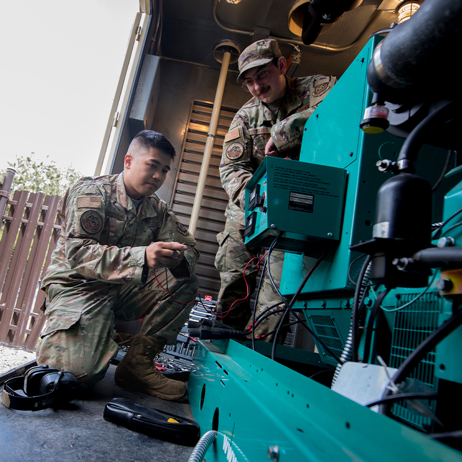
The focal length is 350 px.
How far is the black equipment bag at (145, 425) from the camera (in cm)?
127.6
